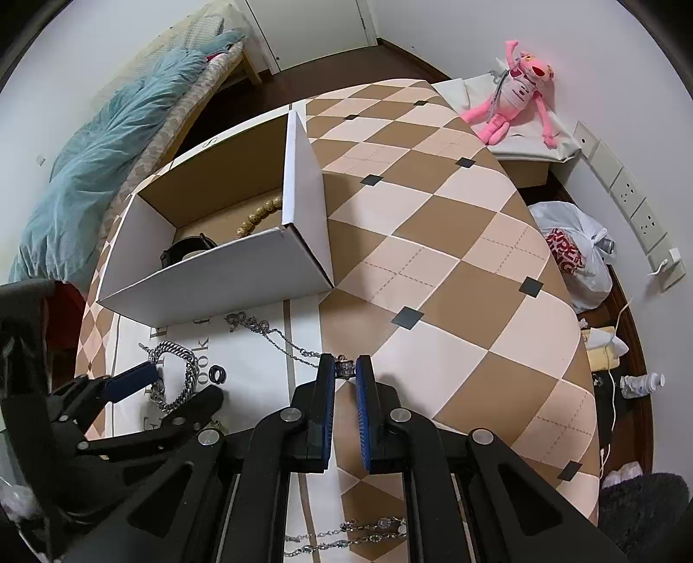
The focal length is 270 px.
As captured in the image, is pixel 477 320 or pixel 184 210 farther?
pixel 184 210

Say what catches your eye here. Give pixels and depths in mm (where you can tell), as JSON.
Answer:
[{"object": "checked cloth", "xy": [433, 260], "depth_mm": 163}, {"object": "thin silver necklace", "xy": [263, 328]}, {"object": "pink plush toy", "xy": [516, 91]}, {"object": "plastic bag", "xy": [572, 256], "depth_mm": 378}, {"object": "blue blanket", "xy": [108, 173]}]

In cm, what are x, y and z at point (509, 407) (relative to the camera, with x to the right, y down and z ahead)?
(9.1, 6.2, 11.7)

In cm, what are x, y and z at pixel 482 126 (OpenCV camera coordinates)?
(36.4, -44.4, 53.3)

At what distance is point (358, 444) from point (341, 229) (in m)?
0.144

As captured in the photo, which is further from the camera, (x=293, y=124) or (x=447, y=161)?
(x=447, y=161)

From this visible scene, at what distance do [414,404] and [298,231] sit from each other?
0.107m

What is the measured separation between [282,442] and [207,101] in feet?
4.451

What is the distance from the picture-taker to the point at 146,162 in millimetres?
482

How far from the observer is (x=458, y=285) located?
0.153m

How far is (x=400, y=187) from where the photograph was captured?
0.194 meters

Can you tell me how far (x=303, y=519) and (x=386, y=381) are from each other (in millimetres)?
103

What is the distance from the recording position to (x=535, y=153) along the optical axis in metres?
0.468

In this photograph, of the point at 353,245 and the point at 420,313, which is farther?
the point at 353,245

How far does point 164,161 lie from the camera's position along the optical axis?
578 mm

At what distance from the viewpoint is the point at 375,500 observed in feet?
0.378

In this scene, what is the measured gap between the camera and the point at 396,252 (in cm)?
17.2

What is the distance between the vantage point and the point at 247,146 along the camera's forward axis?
182 millimetres
